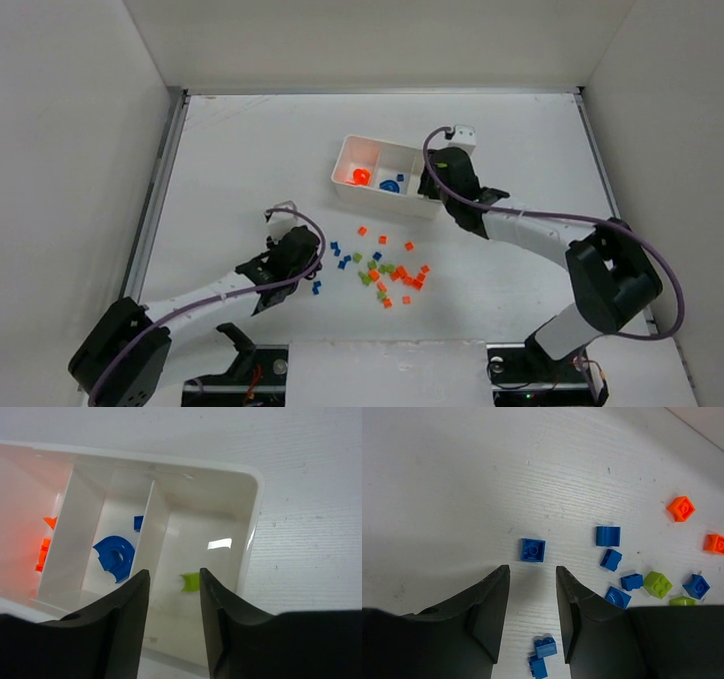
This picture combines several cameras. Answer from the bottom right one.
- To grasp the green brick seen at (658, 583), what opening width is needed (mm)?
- Around 21 millimetres.
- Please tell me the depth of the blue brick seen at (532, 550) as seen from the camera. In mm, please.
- Around 161 millimetres.
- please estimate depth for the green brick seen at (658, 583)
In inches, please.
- Around 7.1 inches.
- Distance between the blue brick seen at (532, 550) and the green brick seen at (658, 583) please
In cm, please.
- Around 10.8 centimetres.
